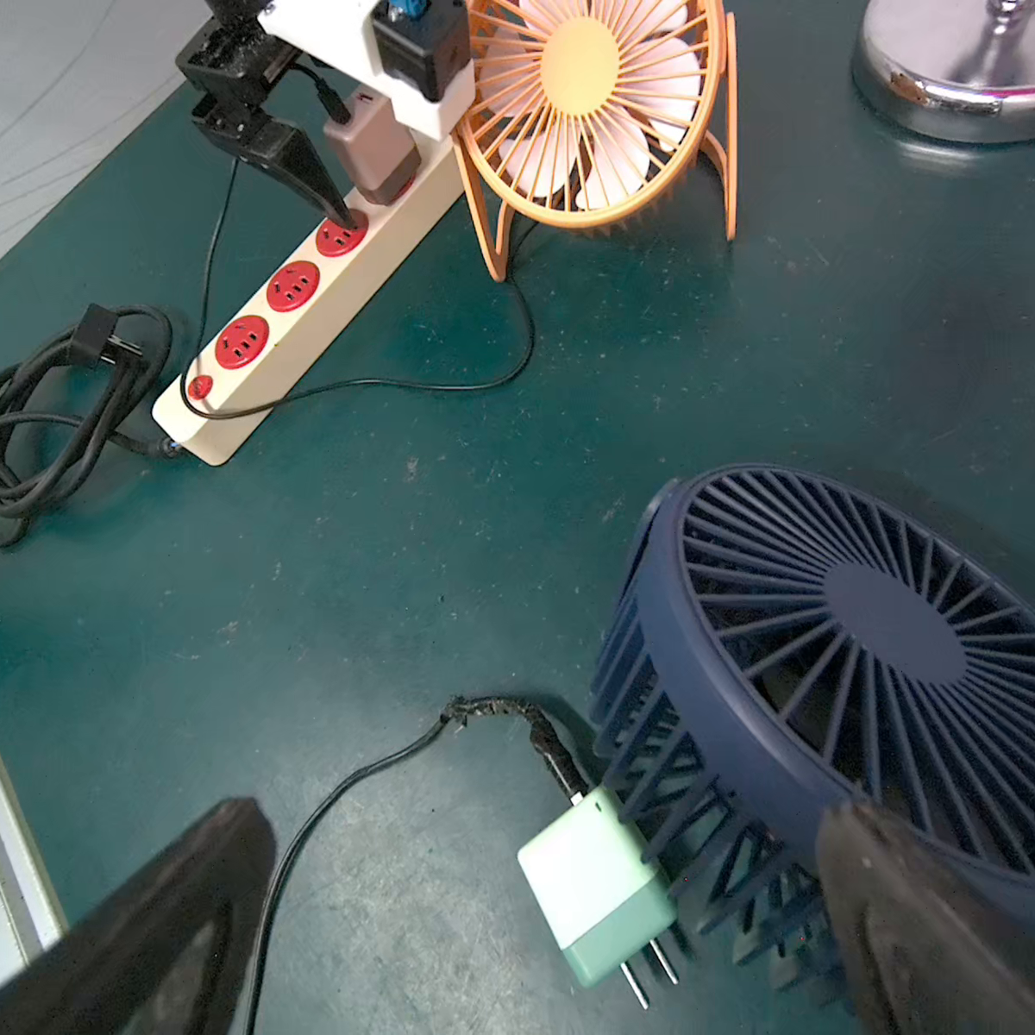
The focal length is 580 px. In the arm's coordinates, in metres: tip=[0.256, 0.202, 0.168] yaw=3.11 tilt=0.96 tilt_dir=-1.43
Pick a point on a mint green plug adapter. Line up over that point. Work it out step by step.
Mint green plug adapter: at (604, 893)
Where the gripper would land: (619, 832)
Error right in the image ~ -0.006 m
Error up in the image ~ -0.018 m
Image right, in the arm's axes = (cos(yaw), sin(yaw)) = (cos(3.11), sin(3.11)) = (-1.000, 0.032)
Image up, in the arm's axes = (-sin(yaw), cos(yaw)) = (-0.032, -1.000)
Move = error right * image right + error up * image up = -0.006 * (-1.000, 0.032) + (-0.018) * (-0.032, -1.000) = (0.007, 0.018) m
New position = tip + move = (0.256, 0.202) + (0.007, 0.018) = (0.263, 0.220) m
Length of the move = sqrt(0.007**2 + 0.018**2) = 0.019 m
Lined up before the move (within 0.02 m)? 0.019 < 0.02, so yes
